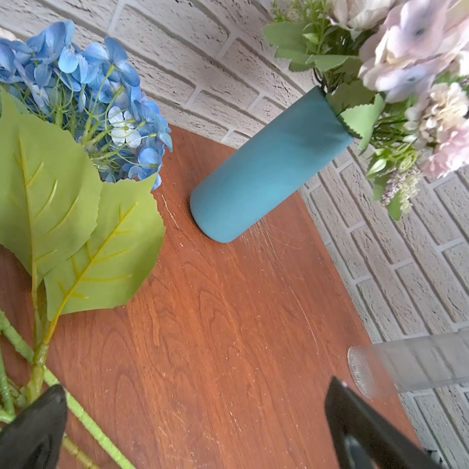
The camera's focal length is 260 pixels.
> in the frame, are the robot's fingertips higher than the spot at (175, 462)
yes
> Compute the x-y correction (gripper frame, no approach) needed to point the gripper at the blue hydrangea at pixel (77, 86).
10.9 centimeters to the left, 10.1 centimeters up
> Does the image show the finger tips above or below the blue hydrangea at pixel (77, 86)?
below
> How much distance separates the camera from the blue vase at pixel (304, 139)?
approximately 28.7 centimeters
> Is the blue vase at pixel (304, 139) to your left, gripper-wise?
no
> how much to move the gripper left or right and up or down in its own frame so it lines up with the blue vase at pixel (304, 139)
12.1 centimeters to the right, 5.5 centimeters up
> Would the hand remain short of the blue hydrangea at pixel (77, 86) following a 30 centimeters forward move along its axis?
no
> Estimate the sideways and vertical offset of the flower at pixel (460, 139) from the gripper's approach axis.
19.3 centimeters to the right, 6.7 centimeters up
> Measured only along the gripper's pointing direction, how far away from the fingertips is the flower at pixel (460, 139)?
approximately 13.8 centimeters
